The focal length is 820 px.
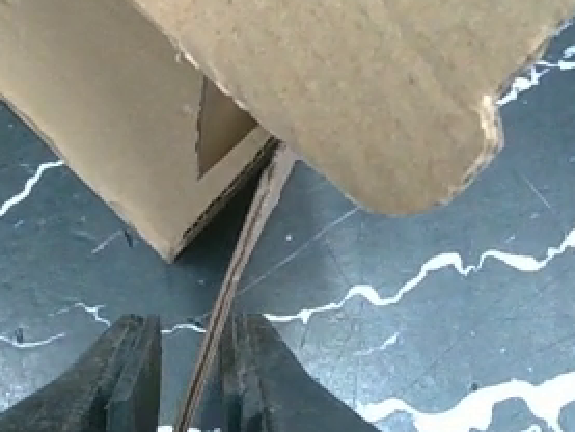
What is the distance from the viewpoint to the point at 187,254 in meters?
0.211

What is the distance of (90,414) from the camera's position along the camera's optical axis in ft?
0.311

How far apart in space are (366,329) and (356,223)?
28 millimetres

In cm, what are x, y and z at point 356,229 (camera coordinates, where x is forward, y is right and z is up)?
(21.5, 1.8, -0.4)

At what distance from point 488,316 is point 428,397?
0.026 m

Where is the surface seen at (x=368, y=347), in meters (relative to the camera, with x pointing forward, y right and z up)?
(0.208, 0.020, -0.033)

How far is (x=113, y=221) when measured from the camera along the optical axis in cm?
21.2

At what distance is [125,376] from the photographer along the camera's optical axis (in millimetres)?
114

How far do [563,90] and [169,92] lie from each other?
0.351 feet

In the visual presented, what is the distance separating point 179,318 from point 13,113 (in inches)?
2.84

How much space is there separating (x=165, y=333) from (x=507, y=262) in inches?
3.55

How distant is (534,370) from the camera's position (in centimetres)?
20.9

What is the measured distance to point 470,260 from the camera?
0.215m

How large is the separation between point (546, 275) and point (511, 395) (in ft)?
0.107

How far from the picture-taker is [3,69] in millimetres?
212

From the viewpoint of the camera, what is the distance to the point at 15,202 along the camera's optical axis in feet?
0.693

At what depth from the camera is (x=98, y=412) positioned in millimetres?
99

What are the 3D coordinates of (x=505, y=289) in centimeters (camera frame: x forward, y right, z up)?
(21.4, 5.6, -1.9)
